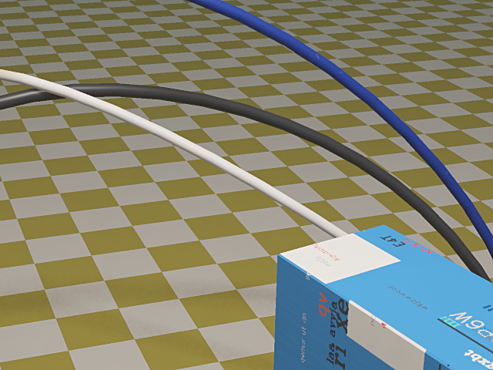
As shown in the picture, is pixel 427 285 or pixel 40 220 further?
pixel 40 220

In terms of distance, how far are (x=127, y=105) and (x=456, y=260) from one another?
1.814ft

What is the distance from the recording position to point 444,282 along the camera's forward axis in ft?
1.399

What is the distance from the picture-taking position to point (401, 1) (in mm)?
1927

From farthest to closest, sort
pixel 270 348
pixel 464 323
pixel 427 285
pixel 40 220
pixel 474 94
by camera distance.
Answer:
pixel 474 94
pixel 40 220
pixel 270 348
pixel 427 285
pixel 464 323

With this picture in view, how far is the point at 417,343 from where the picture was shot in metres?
0.380

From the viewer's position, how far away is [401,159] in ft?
3.682

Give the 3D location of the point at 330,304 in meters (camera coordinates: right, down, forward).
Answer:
(0.035, 0.050, 0.422)

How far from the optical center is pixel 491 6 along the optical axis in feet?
6.243

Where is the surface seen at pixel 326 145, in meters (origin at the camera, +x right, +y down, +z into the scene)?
(0.050, -0.025, 0.624)

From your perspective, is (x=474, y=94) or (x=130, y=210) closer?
(x=130, y=210)

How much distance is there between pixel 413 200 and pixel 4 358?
31.7 cm

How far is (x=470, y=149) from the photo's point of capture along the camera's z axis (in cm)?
115.5

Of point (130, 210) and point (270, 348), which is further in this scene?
point (130, 210)

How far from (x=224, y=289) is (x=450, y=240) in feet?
0.785

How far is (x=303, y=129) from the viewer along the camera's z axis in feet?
2.024

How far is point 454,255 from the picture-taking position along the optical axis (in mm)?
895

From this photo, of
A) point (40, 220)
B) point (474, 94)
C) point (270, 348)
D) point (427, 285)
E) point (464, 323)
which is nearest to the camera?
point (464, 323)

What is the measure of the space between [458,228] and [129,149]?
1.286 feet

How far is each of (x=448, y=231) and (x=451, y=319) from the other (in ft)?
0.841

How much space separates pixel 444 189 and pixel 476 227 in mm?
443

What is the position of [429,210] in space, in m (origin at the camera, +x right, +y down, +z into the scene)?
(0.118, 0.017, 0.645)

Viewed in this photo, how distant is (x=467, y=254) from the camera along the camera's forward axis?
649mm
